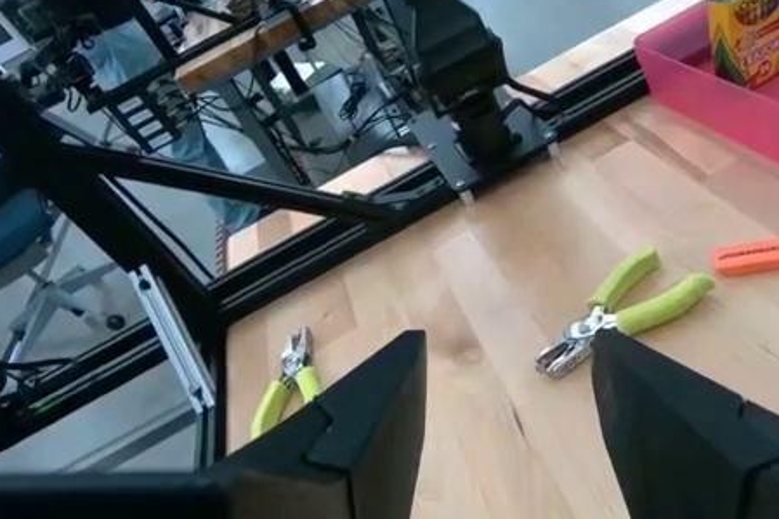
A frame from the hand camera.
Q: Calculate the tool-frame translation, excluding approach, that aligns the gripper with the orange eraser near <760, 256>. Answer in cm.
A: 20.1 cm right, 8.3 cm down
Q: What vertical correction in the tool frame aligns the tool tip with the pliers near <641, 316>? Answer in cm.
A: 12.1 cm down
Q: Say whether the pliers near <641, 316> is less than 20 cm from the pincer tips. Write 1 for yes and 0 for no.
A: 0
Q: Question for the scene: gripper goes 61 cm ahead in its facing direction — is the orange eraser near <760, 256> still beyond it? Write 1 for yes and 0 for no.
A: 0
